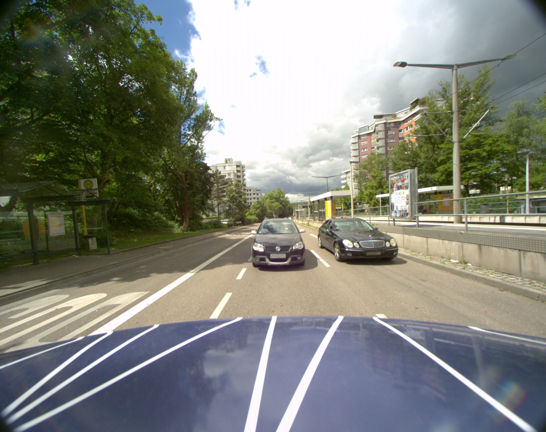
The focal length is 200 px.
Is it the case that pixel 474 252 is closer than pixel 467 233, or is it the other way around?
pixel 474 252

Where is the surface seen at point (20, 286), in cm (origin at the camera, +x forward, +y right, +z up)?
(520, -664, -183)

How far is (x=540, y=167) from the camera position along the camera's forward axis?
2971cm

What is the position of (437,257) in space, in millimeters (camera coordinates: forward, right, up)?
(5890, 4956, -1256)

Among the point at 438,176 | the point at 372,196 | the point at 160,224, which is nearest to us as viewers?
the point at 160,224

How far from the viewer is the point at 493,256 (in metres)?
4.31

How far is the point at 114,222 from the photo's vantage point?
17.4 metres

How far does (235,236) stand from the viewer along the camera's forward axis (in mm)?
18892

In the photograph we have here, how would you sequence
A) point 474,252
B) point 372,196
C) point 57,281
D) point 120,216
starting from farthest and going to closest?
point 372,196
point 120,216
point 57,281
point 474,252

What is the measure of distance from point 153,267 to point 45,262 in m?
6.03

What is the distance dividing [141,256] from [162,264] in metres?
1.91

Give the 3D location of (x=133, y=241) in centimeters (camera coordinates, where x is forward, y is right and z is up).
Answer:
(1523, -1081, -193)

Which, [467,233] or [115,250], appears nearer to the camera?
[467,233]

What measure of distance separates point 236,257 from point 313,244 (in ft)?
17.4

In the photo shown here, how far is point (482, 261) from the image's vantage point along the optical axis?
4559mm

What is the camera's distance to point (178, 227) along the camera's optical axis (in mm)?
23090

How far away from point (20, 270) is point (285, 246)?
924 cm

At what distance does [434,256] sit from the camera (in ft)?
19.6

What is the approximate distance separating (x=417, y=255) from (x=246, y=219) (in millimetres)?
39949

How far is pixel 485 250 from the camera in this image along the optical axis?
4.53 m

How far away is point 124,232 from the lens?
55.7ft

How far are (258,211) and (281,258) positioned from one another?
57.5 m

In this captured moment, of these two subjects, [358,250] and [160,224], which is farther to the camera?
[160,224]
